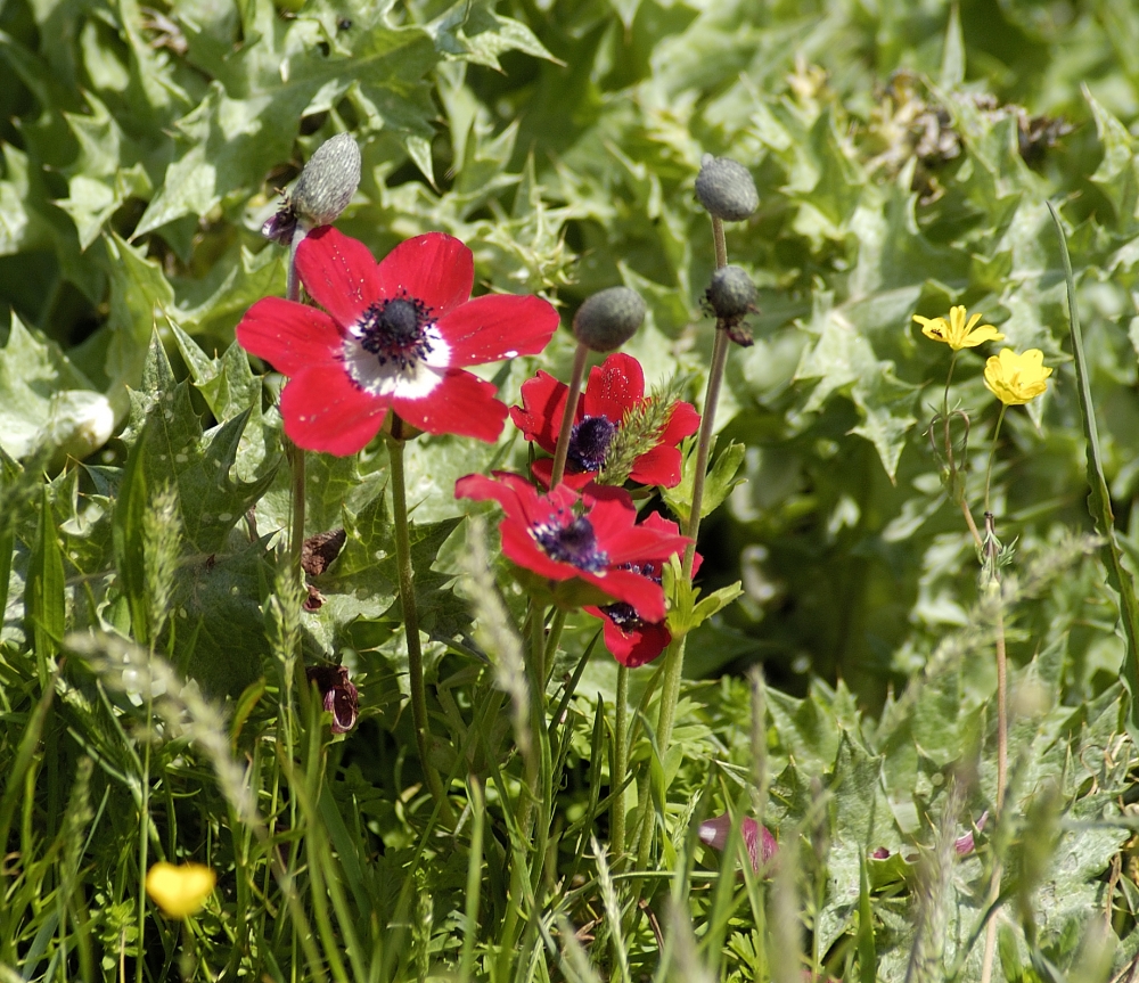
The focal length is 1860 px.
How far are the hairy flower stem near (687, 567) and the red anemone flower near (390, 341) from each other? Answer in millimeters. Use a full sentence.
Measured in 3D, the distance from the hairy flower stem near (687, 567) to the red anemone flower near (390, 341) is 75 mm.

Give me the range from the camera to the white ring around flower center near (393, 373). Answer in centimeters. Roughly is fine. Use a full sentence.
From where the picture was taken, the white ring around flower center near (393, 373) is about 37 cm away.

